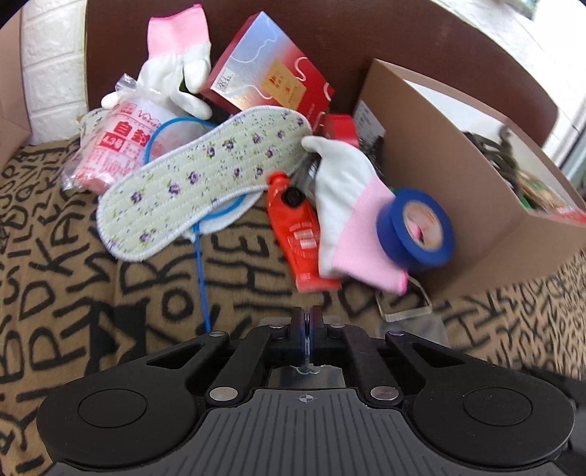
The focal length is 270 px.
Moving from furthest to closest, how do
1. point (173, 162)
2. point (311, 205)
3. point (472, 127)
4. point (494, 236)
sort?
point (472, 127) → point (311, 205) → point (173, 162) → point (494, 236)

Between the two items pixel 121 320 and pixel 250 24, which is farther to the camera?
pixel 250 24

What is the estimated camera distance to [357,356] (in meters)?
0.077

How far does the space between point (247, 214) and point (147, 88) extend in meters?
0.170

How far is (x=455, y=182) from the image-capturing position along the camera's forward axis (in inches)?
6.92

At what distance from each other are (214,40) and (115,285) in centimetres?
26.3

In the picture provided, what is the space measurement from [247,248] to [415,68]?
322 mm

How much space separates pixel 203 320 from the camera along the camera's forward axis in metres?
0.152

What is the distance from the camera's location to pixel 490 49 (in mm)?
257

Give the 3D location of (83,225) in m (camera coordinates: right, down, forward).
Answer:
(-0.175, -0.019, 0.163)

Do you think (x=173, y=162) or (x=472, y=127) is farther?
(x=472, y=127)

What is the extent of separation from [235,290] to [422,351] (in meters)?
0.123

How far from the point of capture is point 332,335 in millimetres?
102

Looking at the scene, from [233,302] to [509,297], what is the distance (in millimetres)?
281

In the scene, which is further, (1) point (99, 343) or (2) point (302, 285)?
(2) point (302, 285)

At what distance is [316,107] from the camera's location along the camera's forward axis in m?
0.270

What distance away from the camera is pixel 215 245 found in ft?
0.621

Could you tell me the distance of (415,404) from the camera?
54 mm

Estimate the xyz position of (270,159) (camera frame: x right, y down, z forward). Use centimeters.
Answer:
(-3.1, -8.1, 23.5)

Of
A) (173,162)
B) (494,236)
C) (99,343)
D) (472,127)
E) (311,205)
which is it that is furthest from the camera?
(472,127)

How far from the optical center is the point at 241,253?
19.0cm

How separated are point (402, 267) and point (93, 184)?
21.7 centimetres

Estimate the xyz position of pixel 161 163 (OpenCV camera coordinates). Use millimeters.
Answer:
(-97, -58, 161)
